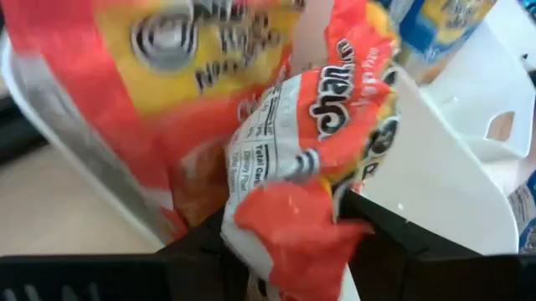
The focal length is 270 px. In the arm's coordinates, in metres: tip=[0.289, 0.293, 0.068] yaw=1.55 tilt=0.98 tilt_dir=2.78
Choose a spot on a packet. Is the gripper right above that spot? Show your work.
Packet: pixel (296, 151)
Going straight down, the gripper lands at: (295, 200)
Error right in the image ≈ -0.023 m
Error up in the image ≈ -0.005 m, ignoring height (the point only appears above the landing spot because of the viewpoint)
Image right, in the arm's axes = (cos(yaw), sin(yaw)) = (cos(1.55), sin(1.55)) = (0.021, 1.000)
Image up, in the arm's axes = (-sin(yaw), cos(yaw)) = (-1.000, 0.021)
Move = error right · image right + error up · image up = -0.023 · (0.021, 1.000) + (-0.005) · (-1.000, 0.021) = (0.005, -0.023) m
Goal = tip + move = (0.289, 0.293) + (0.005, -0.023) = (0.294, 0.270) m
Length of the move = √(0.005² + (-0.023)²) = 0.024 m
Lined up (within 0.02 m)? 0.024 ≥ 0.02, so no
